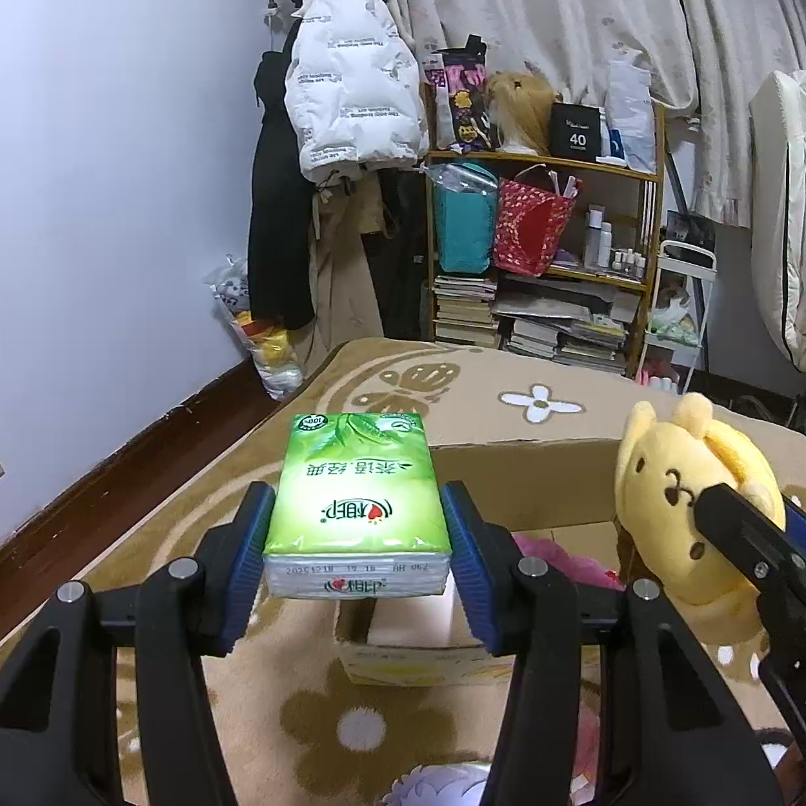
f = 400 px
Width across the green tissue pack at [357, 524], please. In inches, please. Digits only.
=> 1.9
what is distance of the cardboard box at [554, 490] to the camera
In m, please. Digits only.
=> 0.285
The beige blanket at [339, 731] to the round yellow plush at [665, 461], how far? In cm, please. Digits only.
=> 25.3
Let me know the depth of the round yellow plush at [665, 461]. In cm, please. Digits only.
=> 11.5
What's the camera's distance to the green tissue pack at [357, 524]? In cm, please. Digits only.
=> 10.3
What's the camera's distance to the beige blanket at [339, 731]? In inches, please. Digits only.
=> 7.6
